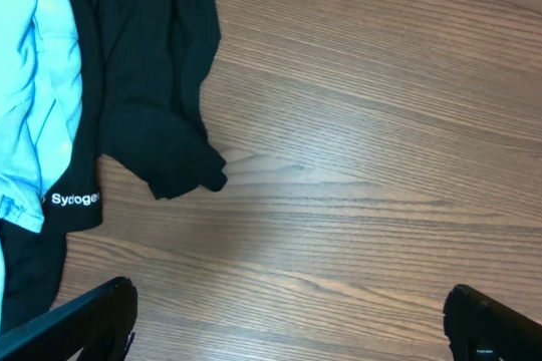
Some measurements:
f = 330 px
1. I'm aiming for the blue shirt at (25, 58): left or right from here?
Left.
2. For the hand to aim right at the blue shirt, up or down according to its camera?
Up.
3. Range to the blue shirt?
11.7 inches.
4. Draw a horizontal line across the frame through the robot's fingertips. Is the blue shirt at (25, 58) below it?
No.
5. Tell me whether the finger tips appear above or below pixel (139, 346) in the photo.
Above.
